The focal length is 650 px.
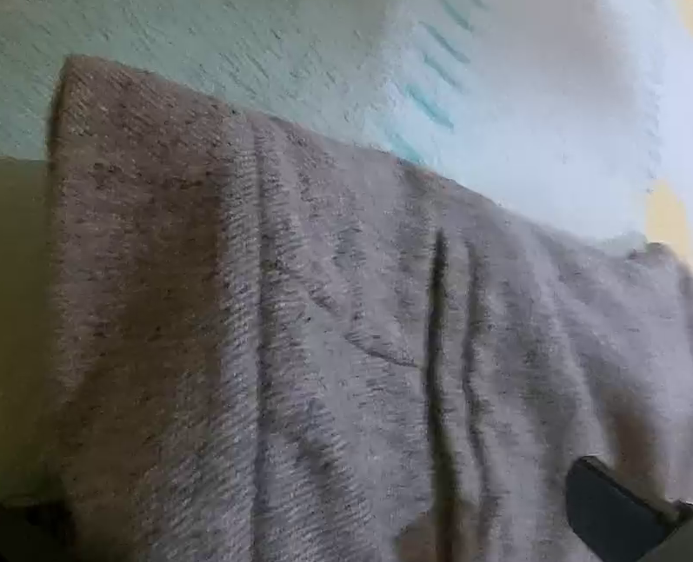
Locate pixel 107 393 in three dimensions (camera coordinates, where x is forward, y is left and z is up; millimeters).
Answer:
(108, 42, -19)

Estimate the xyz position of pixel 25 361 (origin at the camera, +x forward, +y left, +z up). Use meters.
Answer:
(0.127, 0.069, -0.016)

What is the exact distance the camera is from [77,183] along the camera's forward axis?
120mm

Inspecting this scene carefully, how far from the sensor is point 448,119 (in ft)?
0.788

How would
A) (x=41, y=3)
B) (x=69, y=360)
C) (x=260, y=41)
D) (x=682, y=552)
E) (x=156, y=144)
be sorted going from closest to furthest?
(x=682, y=552) → (x=69, y=360) → (x=156, y=144) → (x=41, y=3) → (x=260, y=41)

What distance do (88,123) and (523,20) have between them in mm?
257

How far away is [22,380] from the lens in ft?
0.411

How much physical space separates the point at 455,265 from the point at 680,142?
0.302m

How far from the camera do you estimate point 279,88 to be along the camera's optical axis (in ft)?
0.642

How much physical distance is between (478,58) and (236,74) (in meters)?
0.128

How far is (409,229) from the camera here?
16.6 cm

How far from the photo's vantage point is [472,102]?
25.5 cm

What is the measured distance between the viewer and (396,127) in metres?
0.221

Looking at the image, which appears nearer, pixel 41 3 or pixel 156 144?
pixel 156 144

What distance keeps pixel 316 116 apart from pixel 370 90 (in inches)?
1.19

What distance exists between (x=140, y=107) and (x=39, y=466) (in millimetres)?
78

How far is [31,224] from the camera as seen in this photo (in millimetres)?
138

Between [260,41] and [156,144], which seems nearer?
[156,144]

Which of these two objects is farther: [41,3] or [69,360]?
[41,3]

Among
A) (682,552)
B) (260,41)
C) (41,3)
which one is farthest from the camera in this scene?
(260,41)

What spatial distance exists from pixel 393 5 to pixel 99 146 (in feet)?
0.539

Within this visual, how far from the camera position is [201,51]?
18.3cm

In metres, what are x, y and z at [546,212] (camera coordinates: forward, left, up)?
(0.258, -0.082, 0.029)
